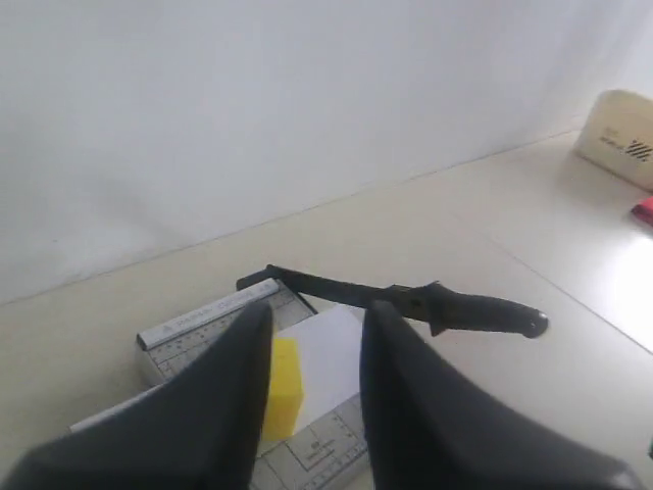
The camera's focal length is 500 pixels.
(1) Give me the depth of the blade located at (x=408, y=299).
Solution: 46.1 cm
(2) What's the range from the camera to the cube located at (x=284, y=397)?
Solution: 41.1 cm
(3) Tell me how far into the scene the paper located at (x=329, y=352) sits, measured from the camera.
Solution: 53.2 cm
